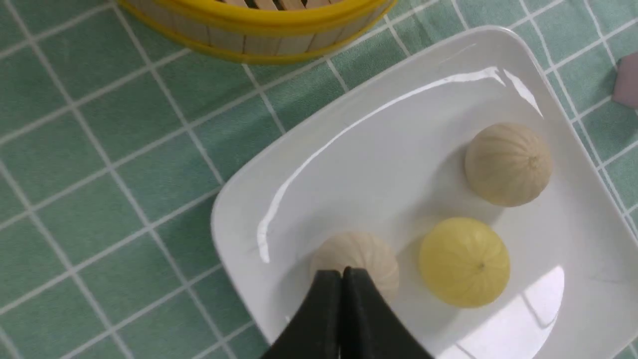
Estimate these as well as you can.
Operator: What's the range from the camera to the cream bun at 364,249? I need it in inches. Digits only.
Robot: 9.8
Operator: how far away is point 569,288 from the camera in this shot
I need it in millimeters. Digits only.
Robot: 306
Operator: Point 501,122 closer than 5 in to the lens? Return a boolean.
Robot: false
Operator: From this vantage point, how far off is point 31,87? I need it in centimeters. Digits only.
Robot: 24.5
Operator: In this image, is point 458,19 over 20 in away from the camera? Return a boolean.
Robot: false
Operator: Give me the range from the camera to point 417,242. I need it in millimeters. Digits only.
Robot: 285
